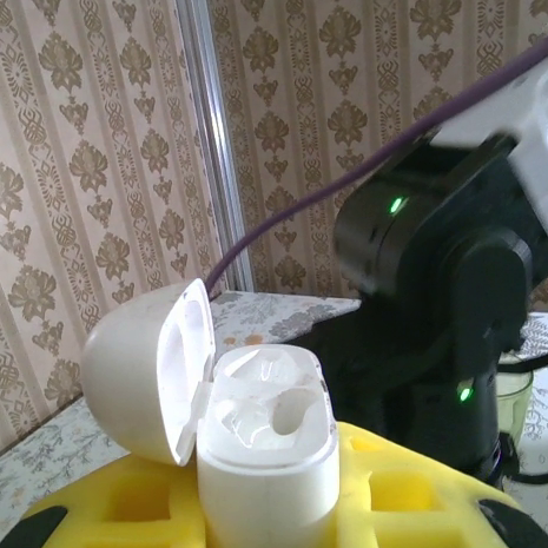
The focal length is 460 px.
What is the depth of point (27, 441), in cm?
55.6
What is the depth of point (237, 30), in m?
0.78
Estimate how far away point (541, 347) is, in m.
0.58
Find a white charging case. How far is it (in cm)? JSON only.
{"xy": [265, 460], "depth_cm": 5.8}
